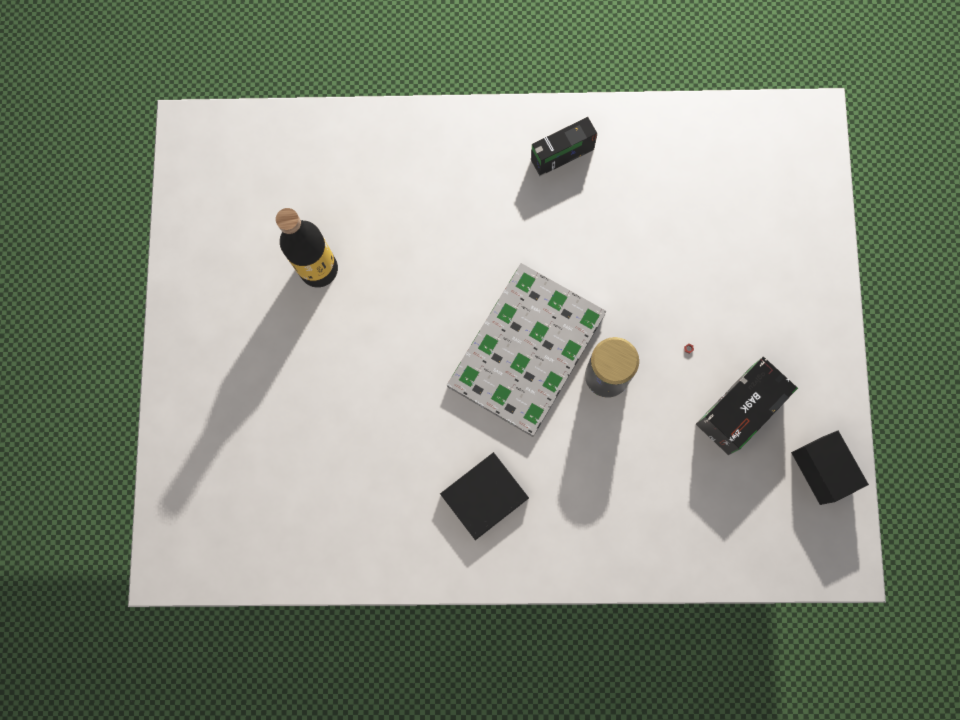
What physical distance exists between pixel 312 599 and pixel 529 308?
526mm

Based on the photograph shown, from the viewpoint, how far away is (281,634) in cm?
228.1

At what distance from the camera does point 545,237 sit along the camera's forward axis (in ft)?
5.177

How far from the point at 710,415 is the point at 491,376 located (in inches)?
12.51

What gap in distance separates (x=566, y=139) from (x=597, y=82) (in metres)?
1.047

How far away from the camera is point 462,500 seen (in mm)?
1479

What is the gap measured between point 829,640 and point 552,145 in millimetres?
1338

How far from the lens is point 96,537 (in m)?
2.332

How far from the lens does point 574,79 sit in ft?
8.262

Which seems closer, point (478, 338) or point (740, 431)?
point (740, 431)

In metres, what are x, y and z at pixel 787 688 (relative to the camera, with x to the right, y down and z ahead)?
(0.663, 0.708, 2.232)

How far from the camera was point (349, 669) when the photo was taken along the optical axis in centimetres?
226.3

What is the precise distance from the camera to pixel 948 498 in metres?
2.301

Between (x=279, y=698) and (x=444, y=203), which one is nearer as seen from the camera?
(x=444, y=203)

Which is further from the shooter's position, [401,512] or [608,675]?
[608,675]

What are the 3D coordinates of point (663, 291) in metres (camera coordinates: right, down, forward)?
(0.276, -0.103, 1.557)

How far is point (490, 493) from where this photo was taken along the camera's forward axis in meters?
1.480
